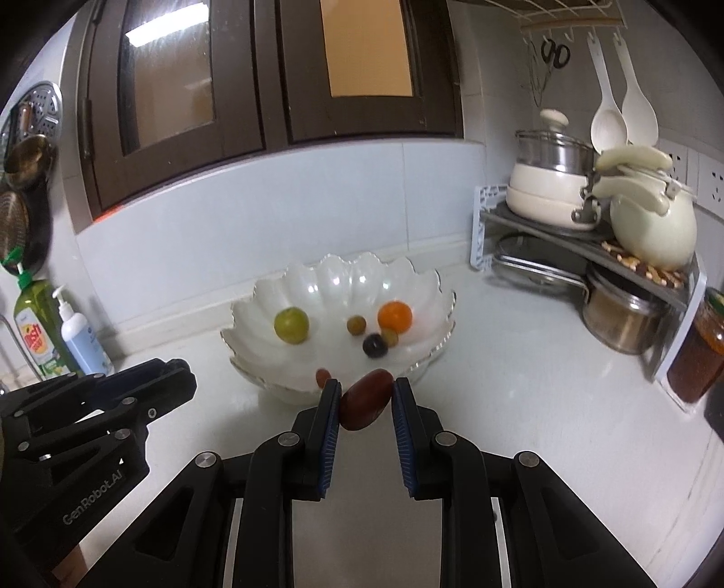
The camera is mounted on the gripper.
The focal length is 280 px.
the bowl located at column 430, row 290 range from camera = 365 millimeters
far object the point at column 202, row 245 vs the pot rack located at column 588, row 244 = the point at column 202, row 245
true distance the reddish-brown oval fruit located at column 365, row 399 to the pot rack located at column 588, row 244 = 383 millimeters
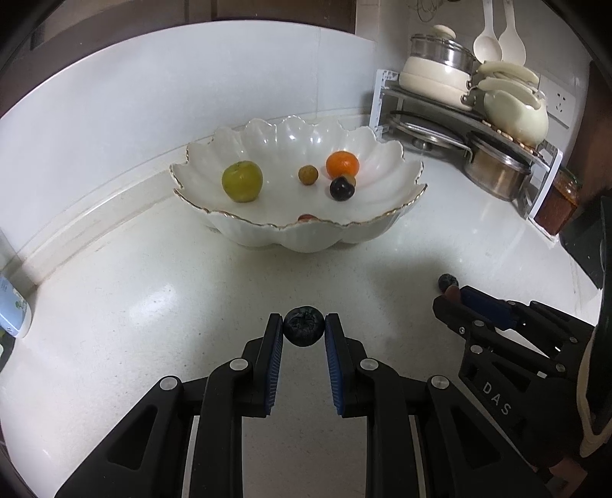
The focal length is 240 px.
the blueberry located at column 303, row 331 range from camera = 109 millimeters
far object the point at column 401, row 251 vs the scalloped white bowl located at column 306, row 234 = the point at column 401, row 251
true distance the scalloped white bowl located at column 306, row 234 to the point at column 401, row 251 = 126 millimeters
